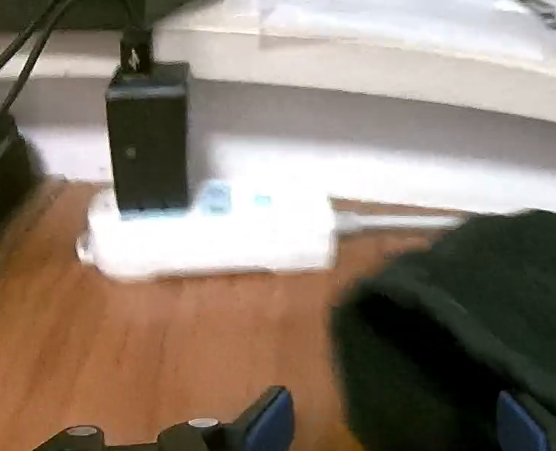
How far is pixel column 452, row 157 from me, looking through this camera?
(A) 0.72 meters
(B) 0.33 meters
Answer: B
What depth would a depth sensor at the camera report for pixel column 56, row 212?
(A) 0.62 meters
(B) 1.22 meters
(C) 0.31 meters
Answer: C
Compute the depth of pixel column 310, row 16 in camera coordinates.
(A) 0.05 meters
(B) 0.03 meters
(C) 0.12 meters
(D) 0.25 meters
Answer: D
Along the viewing direction, how far away is pixel column 544, row 107?
(A) 0.16 meters
(B) 0.26 meters
Answer: B
